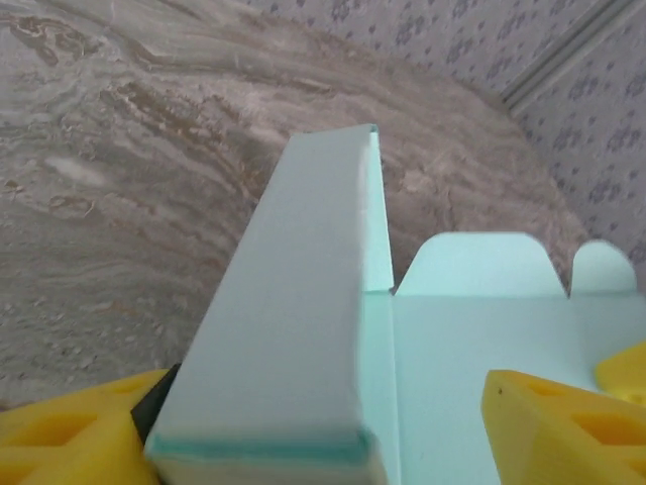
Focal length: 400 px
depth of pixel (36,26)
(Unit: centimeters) Pixel (36,26) sits about 28.2 cm away.
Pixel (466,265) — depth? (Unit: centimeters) The camera is 22.8 cm from pixel (466,265).
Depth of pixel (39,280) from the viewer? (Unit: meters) 0.203 m, roughly.
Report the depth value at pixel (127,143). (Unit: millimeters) Somewhere near 272 mm.
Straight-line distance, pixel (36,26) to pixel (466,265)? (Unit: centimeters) 33.9 cm or so.
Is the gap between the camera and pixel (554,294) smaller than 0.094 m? Nope.
